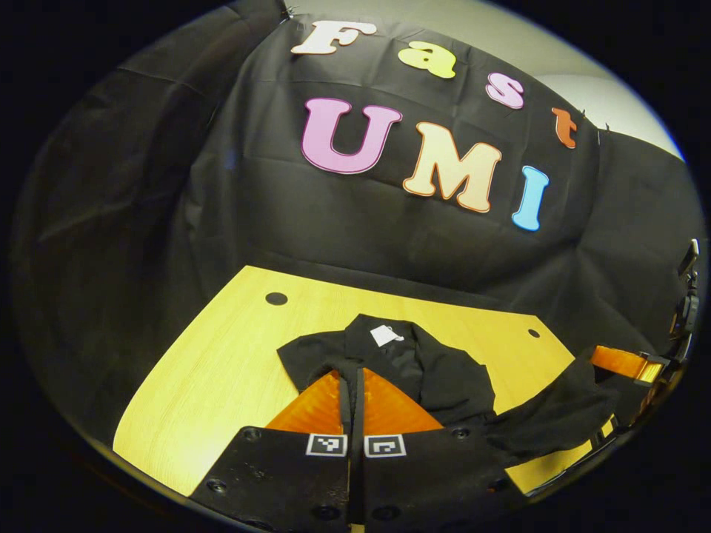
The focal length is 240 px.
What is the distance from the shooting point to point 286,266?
832 mm

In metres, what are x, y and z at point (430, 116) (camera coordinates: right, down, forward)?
(0.254, -0.576, 0.613)

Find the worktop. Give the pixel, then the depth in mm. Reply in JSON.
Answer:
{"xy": [231, 370], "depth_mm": 288}

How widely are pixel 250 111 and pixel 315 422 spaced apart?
3.181 ft

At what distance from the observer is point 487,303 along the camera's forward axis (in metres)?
0.870

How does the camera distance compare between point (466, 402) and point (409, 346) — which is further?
point (409, 346)

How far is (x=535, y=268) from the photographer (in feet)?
2.619

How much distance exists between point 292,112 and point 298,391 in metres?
0.881

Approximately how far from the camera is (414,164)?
682 millimetres

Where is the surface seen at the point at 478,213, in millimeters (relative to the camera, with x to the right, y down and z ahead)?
(435, -213, 731)

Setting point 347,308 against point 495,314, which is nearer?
point 347,308

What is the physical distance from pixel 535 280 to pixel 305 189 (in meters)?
1.030

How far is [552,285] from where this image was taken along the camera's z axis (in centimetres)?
81.2

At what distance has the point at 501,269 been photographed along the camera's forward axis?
80.9 centimetres

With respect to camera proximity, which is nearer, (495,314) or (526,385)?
(526,385)

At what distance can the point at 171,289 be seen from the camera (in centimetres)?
62.2

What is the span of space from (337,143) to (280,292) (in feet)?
1.802

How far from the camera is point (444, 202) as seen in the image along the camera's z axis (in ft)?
2.381
